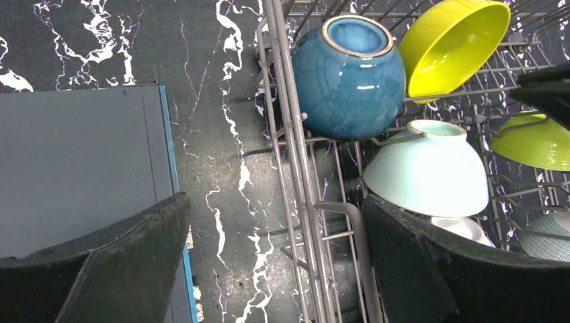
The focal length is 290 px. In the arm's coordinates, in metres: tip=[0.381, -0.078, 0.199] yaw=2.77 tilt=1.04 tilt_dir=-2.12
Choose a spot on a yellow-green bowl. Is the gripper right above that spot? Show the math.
Yellow-green bowl: pixel (535, 145)
Where the gripper would land: (230, 201)
Gap right in the picture: about 0.308 m
Gap up in the picture: about 0.060 m
Picture right, in the arm's axes = (cos(yaw), sin(yaw)) = (cos(2.77), sin(2.77)) = (-0.932, 0.363)
Picture up, in the arm's axes = (-sin(yaw), cos(yaw)) = (-0.363, -0.932)
Move = gap right * picture right + gap up * picture up = 0.308 * (-0.932, 0.363) + 0.060 * (-0.363, -0.932) = (-0.309, 0.056) m
New position = tip + move = (0.381, -0.078) + (-0.309, 0.056) = (0.072, -0.022) m
Distance to move = sqrt((-0.309)^2 + 0.056^2) = 0.314 m
Lined up (within 0.02 m)? 0.314 >= 0.02, so no
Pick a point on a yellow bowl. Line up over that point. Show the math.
Yellow bowl: pixel (452, 40)
Where the gripper would land: (230, 201)
Gap right in the picture: about 0.226 m
Gap up in the picture: about 0.176 m
Picture right, in the arm's axes = (cos(yaw), sin(yaw)) = (cos(2.77), sin(2.77)) = (-0.932, 0.363)
Picture up, in the arm's axes = (-sin(yaw), cos(yaw)) = (-0.363, -0.932)
Move = gap right * picture right + gap up * picture up = 0.226 * (-0.932, 0.363) + 0.176 * (-0.363, -0.932) = (-0.275, -0.082) m
New position = tip + move = (0.381, -0.078) + (-0.275, -0.082) = (0.106, -0.160) m
Distance to move = sqrt((-0.275)^2 + (-0.082)^2) = 0.287 m
Lined up before moving (within 0.02 m)? 0.287 >= 0.02, so no
